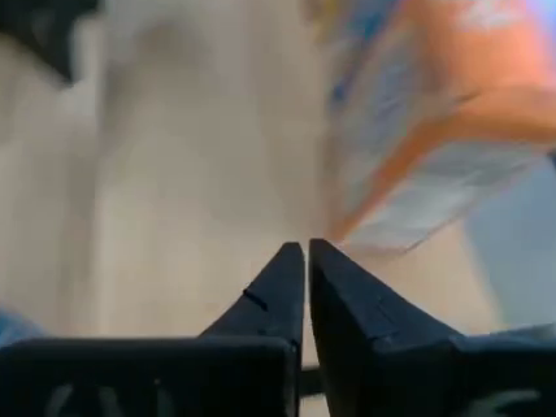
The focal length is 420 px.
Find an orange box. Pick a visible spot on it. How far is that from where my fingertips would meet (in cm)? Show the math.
Where the fingertips would meet: pixel (310, 253), depth ≈ 10.9 cm
Orange box: pixel (467, 99), depth ≈ 12.0 cm
Forward = object depth - fingertip depth = 12.0 - 10.9 = 1.1 cm
Right of the fingertips ≈ 4.6 cm
Down from the fingertips ≈ -4.2 cm
Total distance = sqrt(forward^2 + right^2 + down^2) = sqrt(1.1^2 + 4.6^2 + (-4.2)^2) = 6.3 cm
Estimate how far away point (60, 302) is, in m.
0.322
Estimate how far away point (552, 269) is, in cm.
138.5
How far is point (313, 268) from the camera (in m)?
0.088
